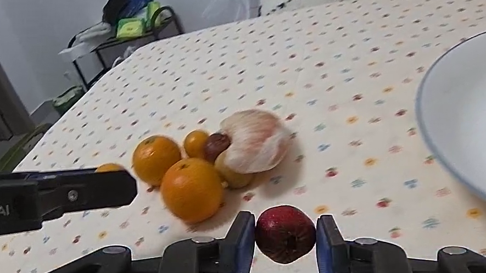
Query: Suppose we store range-from-camera for the dark red fruit @ 283,231 and the orange fruit @ 192,191. Which gets the minimum of the two ranges, the orange fruit @ 192,191 or the dark red fruit @ 283,231?
A) the orange fruit
B) the dark red fruit
Result: B
Query: When the dark red fruit @ 283,231 is spotted after the orange fruit @ 192,191 during a straight side-to-side glance across the photo, toward which side, right or left, is the glance moving?
A) right
B) left
Result: A
Query: If the picture were reflected across its vertical centre line, is the orange fruit @ 192,191 then to the right or left of the dark red fruit @ 283,231?
A) right
B) left
Result: A
